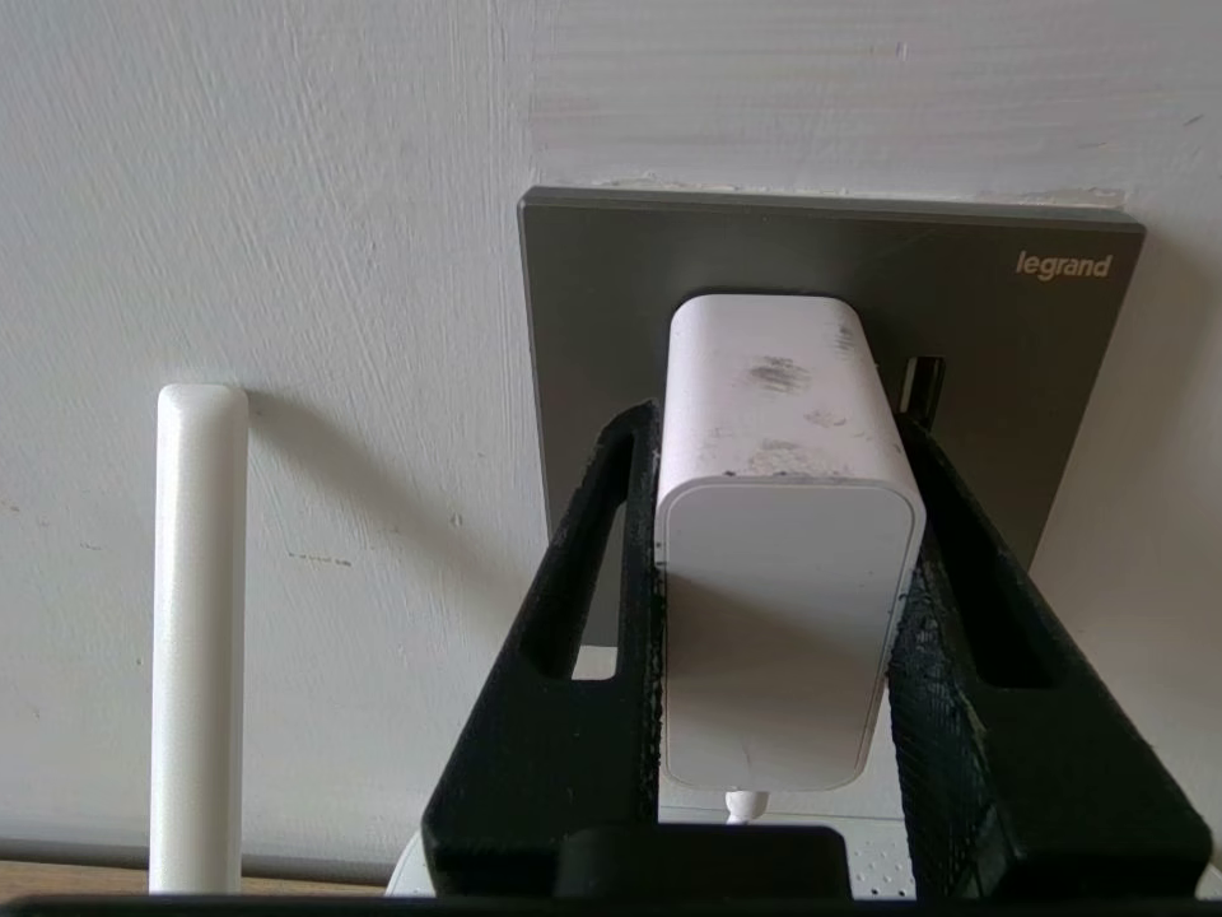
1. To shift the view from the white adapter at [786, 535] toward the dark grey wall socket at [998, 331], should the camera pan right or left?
Right.
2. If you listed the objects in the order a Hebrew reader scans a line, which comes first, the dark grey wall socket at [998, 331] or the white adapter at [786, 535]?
The dark grey wall socket.
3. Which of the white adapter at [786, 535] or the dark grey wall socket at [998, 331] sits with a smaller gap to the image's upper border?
The dark grey wall socket.
